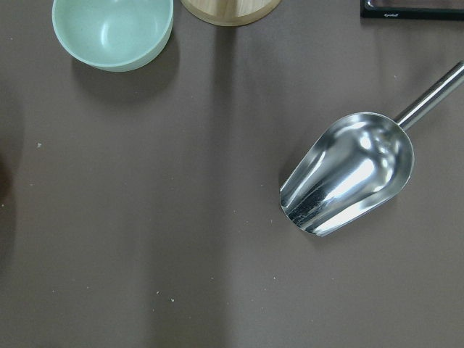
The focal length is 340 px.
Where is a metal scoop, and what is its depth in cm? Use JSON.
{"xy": [359, 163], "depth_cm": 36.2}
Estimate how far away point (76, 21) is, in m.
0.390
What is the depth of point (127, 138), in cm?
40.4
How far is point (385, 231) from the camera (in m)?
0.377
